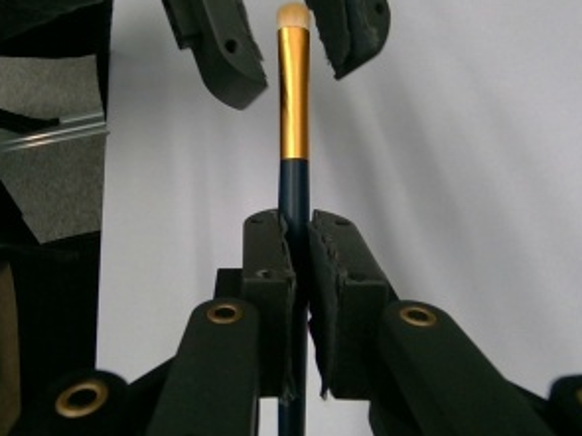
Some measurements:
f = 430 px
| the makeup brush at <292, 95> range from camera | 3.7 in. |
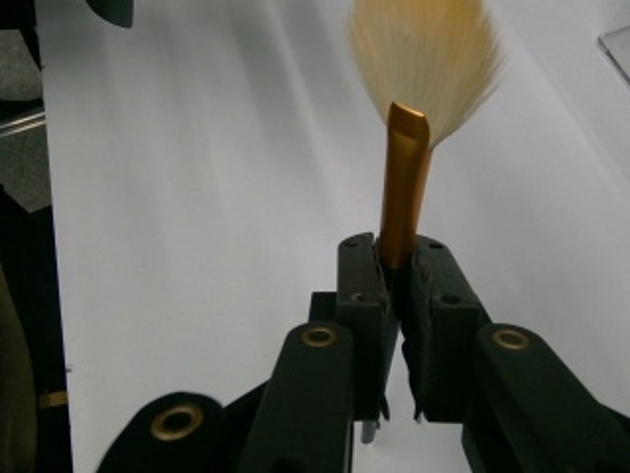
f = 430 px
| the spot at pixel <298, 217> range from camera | 8.7 in. |
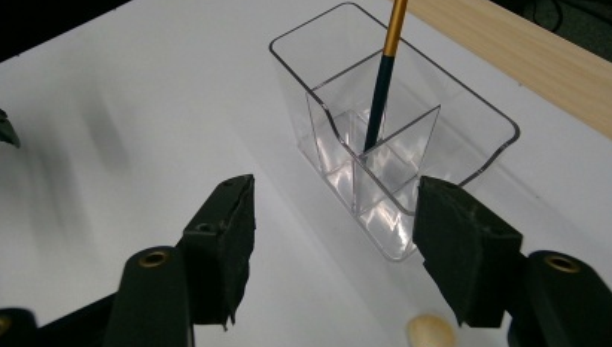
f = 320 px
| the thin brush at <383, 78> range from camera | 7.2 in. |
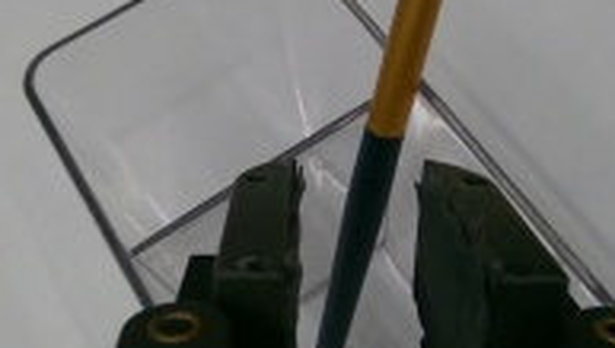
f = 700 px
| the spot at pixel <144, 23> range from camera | 10.2 in. |
